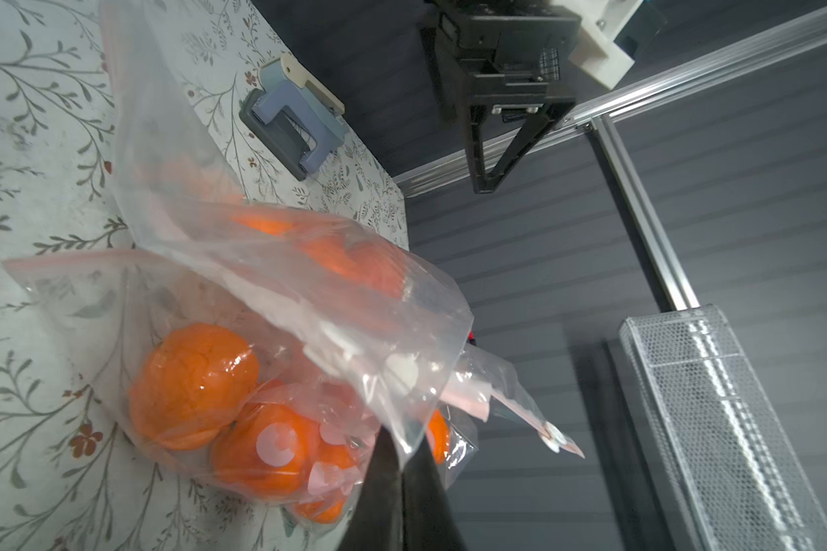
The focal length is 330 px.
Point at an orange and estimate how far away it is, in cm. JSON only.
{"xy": [194, 375], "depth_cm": 19.1}
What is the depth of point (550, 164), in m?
0.746
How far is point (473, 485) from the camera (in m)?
0.598
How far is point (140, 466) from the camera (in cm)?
20.7
